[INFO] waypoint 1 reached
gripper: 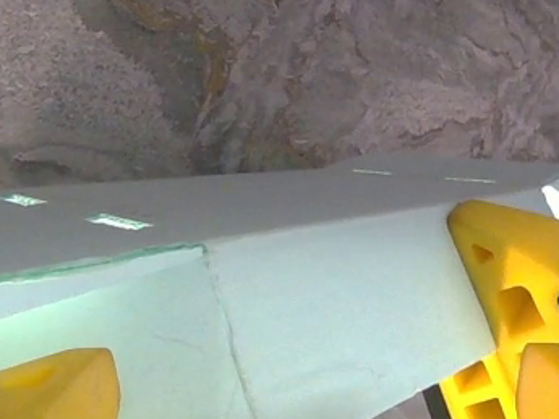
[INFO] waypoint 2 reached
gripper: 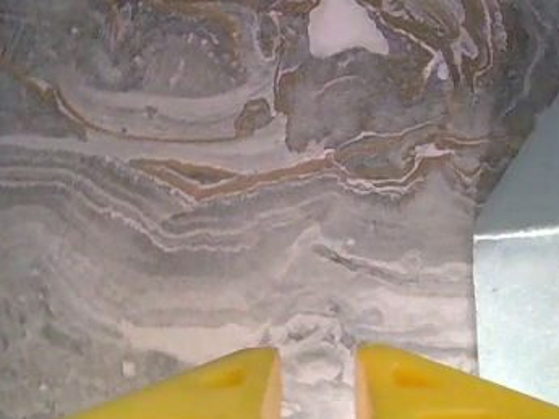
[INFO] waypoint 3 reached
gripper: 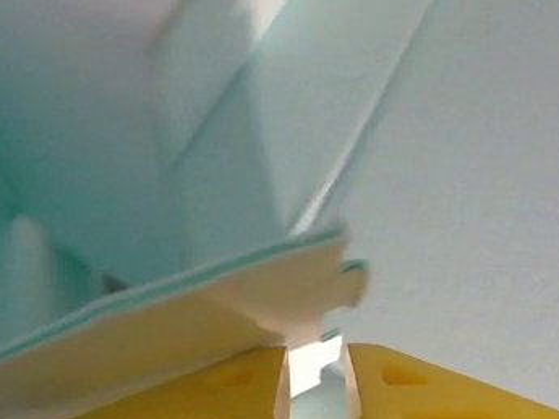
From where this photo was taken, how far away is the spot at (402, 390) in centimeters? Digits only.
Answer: 7.6
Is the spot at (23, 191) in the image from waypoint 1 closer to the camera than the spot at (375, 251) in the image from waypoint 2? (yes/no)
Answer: no
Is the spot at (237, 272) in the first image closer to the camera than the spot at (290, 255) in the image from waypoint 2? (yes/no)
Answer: yes
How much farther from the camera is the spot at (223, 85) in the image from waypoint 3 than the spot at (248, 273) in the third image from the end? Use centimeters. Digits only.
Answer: 5.7
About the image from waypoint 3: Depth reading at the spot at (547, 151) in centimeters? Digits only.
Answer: 16.8
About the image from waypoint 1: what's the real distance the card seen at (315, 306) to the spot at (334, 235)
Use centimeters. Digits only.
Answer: 1.7
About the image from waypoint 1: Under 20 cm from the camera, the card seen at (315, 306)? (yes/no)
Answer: yes
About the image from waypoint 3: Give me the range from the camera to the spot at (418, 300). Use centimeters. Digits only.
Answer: 15.2
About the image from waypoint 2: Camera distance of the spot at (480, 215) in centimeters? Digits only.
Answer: 15.6
